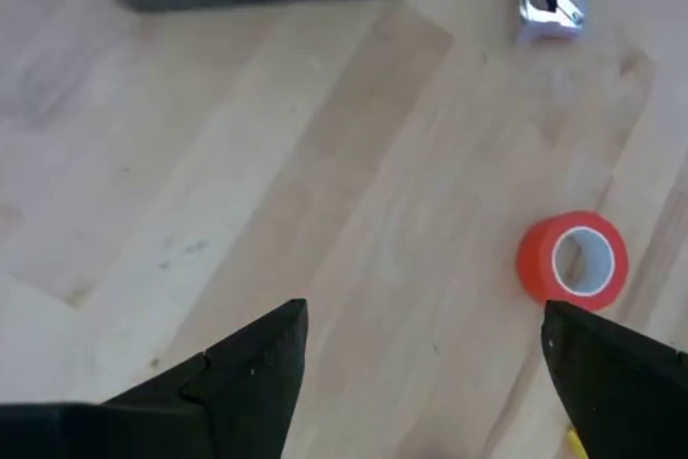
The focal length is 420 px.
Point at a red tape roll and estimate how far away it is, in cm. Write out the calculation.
Position in the image: (594, 291)
Edge pixels: (516, 260), (627, 260)
Span in pixels = 627 - 516 = 111 px
Physical span ≈ 6.6 cm
Distance from the camera = focal length * physical span / span in pixels = 420 * 6.6 / 111 = 25.0 cm
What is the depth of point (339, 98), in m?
0.250
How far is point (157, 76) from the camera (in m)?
0.228
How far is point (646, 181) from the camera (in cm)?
29.4
